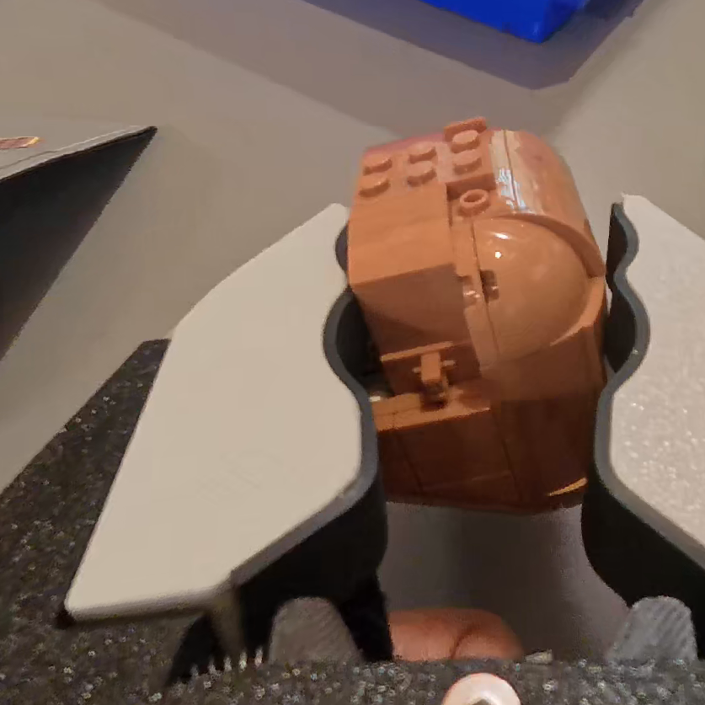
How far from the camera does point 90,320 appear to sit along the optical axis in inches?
8.75

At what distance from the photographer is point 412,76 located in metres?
0.276

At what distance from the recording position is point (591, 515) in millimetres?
74

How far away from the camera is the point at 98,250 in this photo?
0.238 metres

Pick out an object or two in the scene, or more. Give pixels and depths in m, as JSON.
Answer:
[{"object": "brown lego build", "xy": [480, 323], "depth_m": 0.098}]

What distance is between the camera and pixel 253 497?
77mm

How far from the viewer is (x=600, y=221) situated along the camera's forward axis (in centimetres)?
22.1
